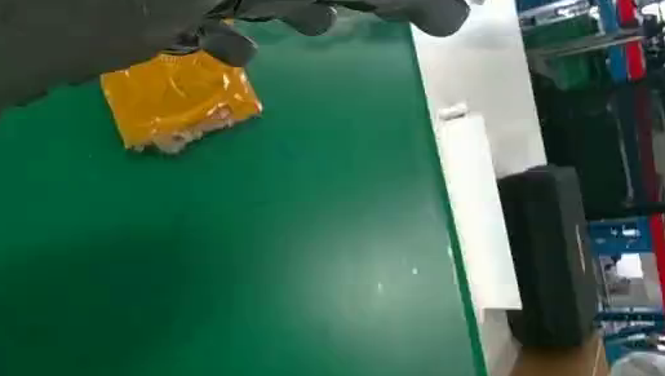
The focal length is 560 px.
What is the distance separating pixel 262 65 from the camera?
1.467 ft

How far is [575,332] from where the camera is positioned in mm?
835

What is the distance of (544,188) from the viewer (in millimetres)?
833

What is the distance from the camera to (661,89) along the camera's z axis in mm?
1749

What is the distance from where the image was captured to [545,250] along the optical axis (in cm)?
82.9
